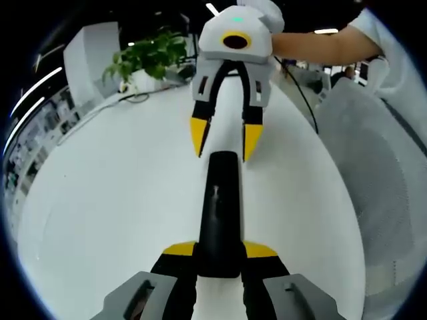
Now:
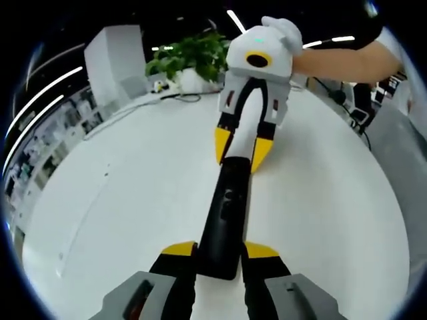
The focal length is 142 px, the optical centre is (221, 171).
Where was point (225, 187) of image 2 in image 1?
moved
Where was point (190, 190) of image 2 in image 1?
[102, 184]
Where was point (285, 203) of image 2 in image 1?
[156, 196]
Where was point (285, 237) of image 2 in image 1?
[145, 227]
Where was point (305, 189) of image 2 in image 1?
[182, 183]
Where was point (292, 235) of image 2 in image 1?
[151, 227]
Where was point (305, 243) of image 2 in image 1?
[161, 238]
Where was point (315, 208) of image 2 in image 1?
[184, 203]
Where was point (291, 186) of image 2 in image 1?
[170, 180]
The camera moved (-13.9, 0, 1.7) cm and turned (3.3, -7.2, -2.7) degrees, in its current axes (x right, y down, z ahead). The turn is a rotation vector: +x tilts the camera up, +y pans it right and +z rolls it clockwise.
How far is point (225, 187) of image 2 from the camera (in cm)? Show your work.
Same point in image 1: it moved, so can't triangulate
Depth ≈ 16.0 cm
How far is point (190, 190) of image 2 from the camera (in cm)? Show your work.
Same point in image 1: (102, 184)
Lens distortion: too large to triangulate
Depth ≈ 18.2 cm
